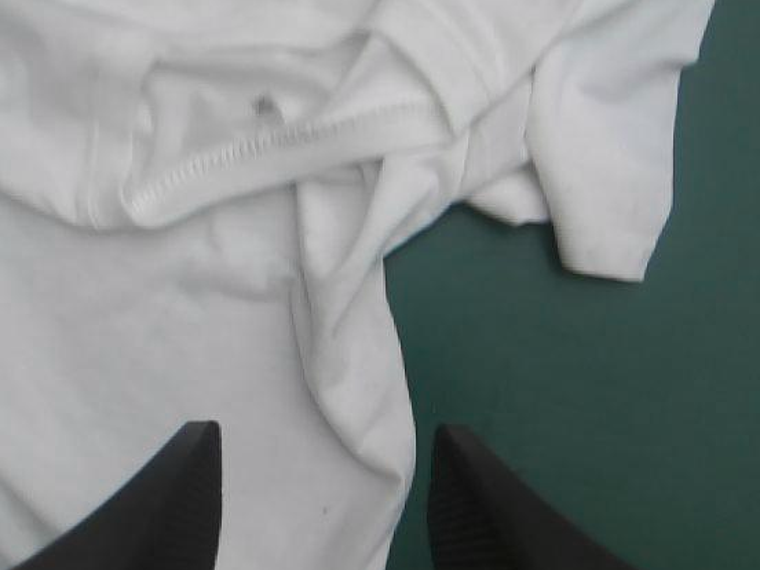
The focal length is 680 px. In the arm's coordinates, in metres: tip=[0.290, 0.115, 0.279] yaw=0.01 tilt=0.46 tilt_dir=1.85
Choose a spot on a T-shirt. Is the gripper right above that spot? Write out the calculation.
T-shirt: pixel (149, 194)
Where the gripper would land: (370, 397)
Error right in the image ~ -0.107 m
Error up in the image ~ 0.093 m
Image right, in the arm's axes = (cos(yaw), sin(yaw)) = (cos(0.01), sin(0.01)) = (1.000, 0.010)
Image up, in the arm's axes = (-sin(yaw), cos(yaw)) = (-0.010, 1.000)
Move = error right * image right + error up * image up = -0.107 * (1.000, 0.010) + 0.093 * (-0.010, 1.000) = (-0.108, 0.092) m
Goal = tip + move = (0.290, 0.115) + (-0.108, 0.092) = (0.182, 0.207) m
Distance to move = sqrt((-0.108)**2 + 0.092**2) = 0.142 m
Lined up (within 0.02 m)? 0.142 >= 0.02, so no
